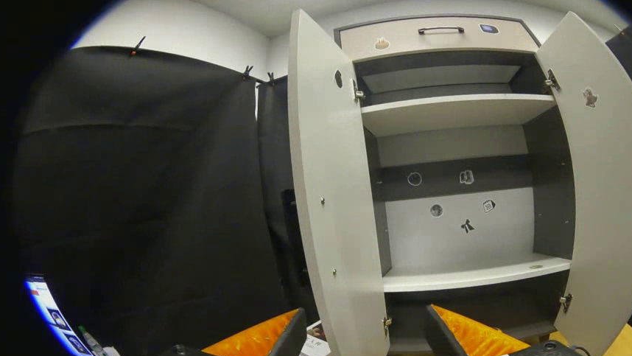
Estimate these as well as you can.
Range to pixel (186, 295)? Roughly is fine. 72 cm
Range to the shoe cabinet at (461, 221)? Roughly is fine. 59 cm
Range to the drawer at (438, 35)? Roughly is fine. 46 cm
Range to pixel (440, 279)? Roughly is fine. 42 cm
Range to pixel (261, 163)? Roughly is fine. 122 cm
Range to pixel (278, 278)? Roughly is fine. 111 cm
